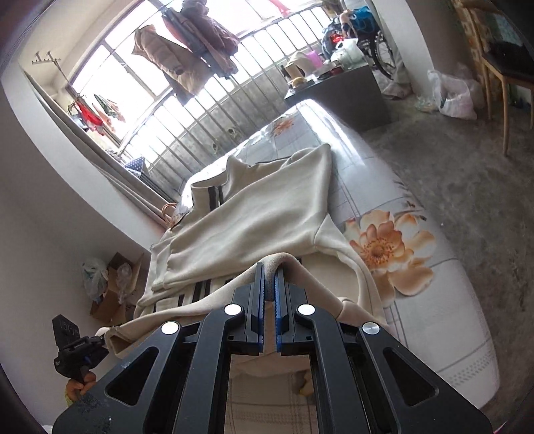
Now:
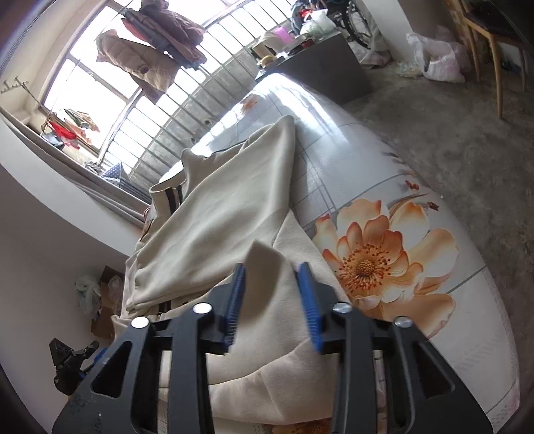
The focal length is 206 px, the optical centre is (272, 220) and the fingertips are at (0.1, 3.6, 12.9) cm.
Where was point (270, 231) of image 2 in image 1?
[314, 225]
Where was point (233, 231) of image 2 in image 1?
[282, 225]
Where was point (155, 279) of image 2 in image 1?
[194, 262]
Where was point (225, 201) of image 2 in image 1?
[274, 202]
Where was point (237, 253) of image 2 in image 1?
[287, 240]
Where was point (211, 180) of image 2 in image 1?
[258, 185]
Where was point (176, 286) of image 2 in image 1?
[222, 266]
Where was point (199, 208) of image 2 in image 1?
[246, 206]
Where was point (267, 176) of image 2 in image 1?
[310, 188]
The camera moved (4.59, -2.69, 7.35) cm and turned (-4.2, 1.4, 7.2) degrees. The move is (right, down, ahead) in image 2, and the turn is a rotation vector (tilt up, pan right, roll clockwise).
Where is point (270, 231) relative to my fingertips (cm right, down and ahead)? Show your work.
Same point in image 1: (314, 225)
Lens distortion: small
With the camera's turn undone = (314, 225) rotated by (4.2, -1.4, -7.2) degrees = (308, 205)
Disparity in x = 308 - 270 = 38 px
Pixels from centre = 308 - 272 = 36 px
Depth = (focal length · move right - pixels from centre · move ahead) / disparity = (206 · 4.59 - 36 · 7.35) / 38 = (945.54 - 264.6) / 38 = 680.94 / 38 = 17.9 cm
Right of the camera = (x - centre x) · depth / focal length = (270 - 272) · 17.9 / 206 = -0.2 cm
Down from the camera = (y - centre y) · depth / focal length = (231 - 220) · 17.9 / 206 = 1.0 cm
From the fingertips = (right, down, depth) - fingertips = (-0.2, 1.0, 17.9) - (0.1, 3.6, 12.9) = (-0.3, -2.6, 5.0) cm
Would closing now pinch that exact spot? no
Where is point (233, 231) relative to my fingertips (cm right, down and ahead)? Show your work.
Same point in image 1: (282, 225)
Lens distortion: small
With the camera's turn undone = (282, 225) rotated by (4.2, -1.4, -7.2) degrees = (277, 209)
Disparity in x = 277 - 233 = 44 px
Pixels from centre = 277 - 272 = 5 px
Depth = (focal length · move right - pixels from centre · move ahead) / disparity = (206 · 4.59 - 5 · 7.35) / 44 = (945.54 - 36.75) / 44 = 908.79 / 44 = 20.7 cm
Right of the camera = (x - centre x) · depth / focal length = (233 - 272) · 20.7 / 206 = -3.9 cm
Down from the camera = (y - centre y) · depth / focal length = (231 - 220) · 20.7 / 206 = 1.1 cm
From the fingertips = (right, down, depth) - fingertips = (-3.9, 1.1, 20.7) - (0.1, 3.6, 12.9) = (-4.0, -2.5, 7.8) cm
Would closing now pinch that exact spot? no
